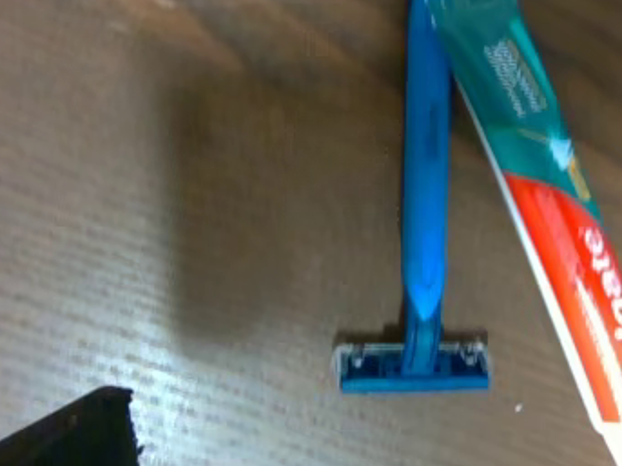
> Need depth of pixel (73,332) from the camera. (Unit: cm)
about 16.2 cm
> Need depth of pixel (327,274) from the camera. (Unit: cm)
about 16.2 cm
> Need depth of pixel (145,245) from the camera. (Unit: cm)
about 16.0 cm
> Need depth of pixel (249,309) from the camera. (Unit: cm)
about 16.3 cm
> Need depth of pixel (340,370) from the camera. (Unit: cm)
about 15.9 cm
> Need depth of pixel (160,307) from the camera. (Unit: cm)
about 16.2 cm
